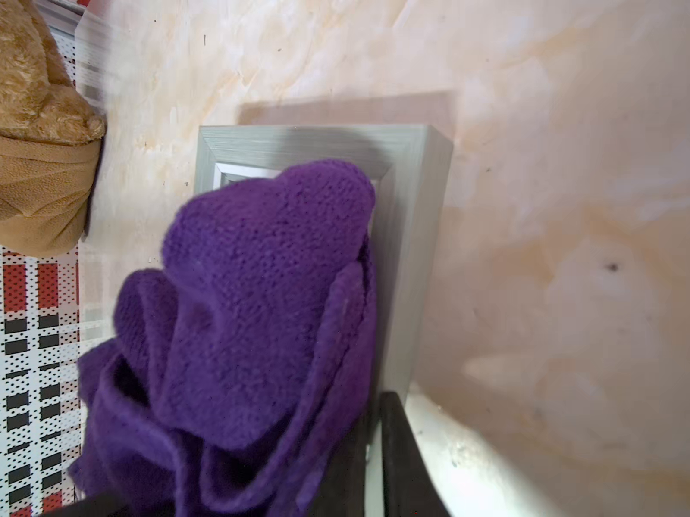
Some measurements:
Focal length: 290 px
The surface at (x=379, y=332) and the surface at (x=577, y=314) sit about 55 mm from each other.
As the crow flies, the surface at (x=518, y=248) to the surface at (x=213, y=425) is 95 mm.
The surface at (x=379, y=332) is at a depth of 92 mm.
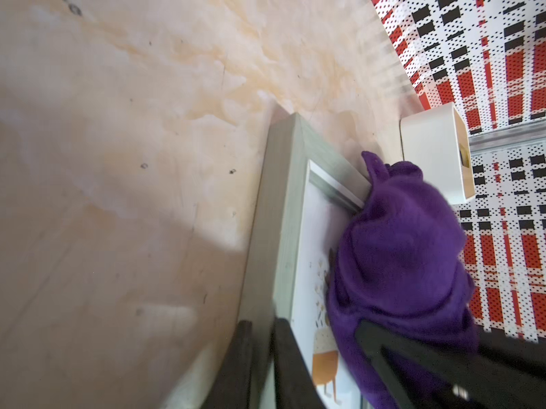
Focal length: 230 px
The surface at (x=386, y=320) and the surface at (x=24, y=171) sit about 164 mm from each other.
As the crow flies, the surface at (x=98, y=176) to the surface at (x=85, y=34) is 46 mm.
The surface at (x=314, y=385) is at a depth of 63 mm.
